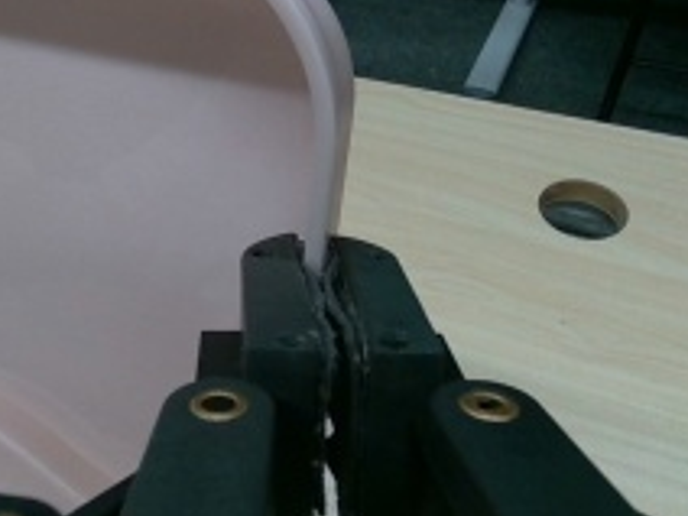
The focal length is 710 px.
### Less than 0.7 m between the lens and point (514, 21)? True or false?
false

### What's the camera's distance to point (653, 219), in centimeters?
Maybe 43.0 cm.

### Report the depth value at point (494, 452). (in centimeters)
Its depth is about 6.7 cm.

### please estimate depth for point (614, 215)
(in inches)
Around 17.5 in.

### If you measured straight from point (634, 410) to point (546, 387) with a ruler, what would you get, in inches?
roughly 1.5 in

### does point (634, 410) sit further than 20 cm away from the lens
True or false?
true

